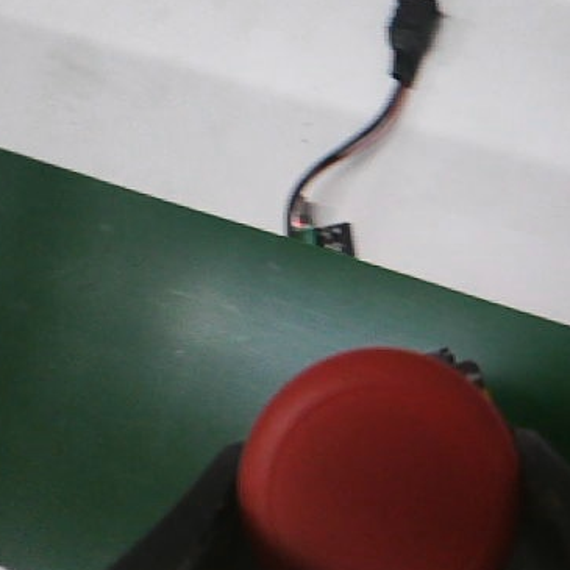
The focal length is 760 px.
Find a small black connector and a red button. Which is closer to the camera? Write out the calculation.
Small black connector: at (413, 28), depth ≈ 33.1 cm
Red button: at (378, 478), depth ≈ 9.5 cm
Depths: 9.5 < 33.1
Answer: red button
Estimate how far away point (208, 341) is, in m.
0.271
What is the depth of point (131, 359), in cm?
27.6
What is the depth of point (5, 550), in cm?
27.6
